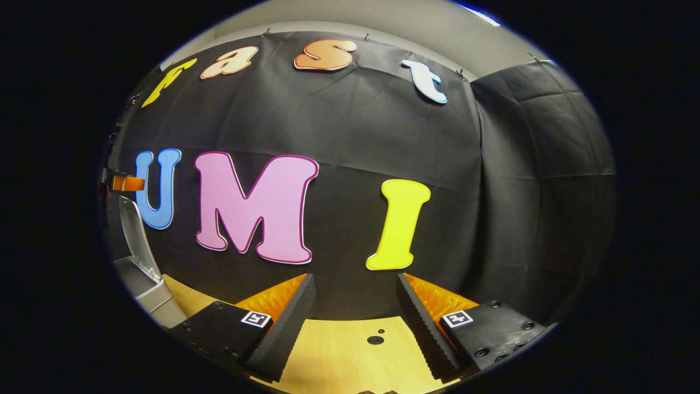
How far is point (348, 273) from me, looking through this camera in metres? Tell me briefly.

The camera's distance to point (348, 273) comes out to 0.452 m.

Which of point (360, 133) and point (412, 271) is the camera farther from? Answer in a sentence.

Ranking point (360, 133) and point (412, 271) by depth, the farther comes out as point (412, 271).

Please compute the straight-line distance between point (465, 193) and point (477, 114). Measure in metres. Tell me briefly.

From point (465, 193) to point (477, 114) it is 0.461 m.

Is point (477, 114) nearer to the camera than point (437, 94), or the other way round? Answer in a sentence.

Out of point (437, 94) and point (477, 114), closest to the camera is point (437, 94).

I need to know: is point (302, 102) nearer the camera than point (465, 193) is? Write 1 for yes and 0 for no.

1

how far point (360, 133) from point (302, 102)
Measure in metres. Tell me briefly.

Going straight from point (360, 133) to point (302, 102) covers 0.182 m.

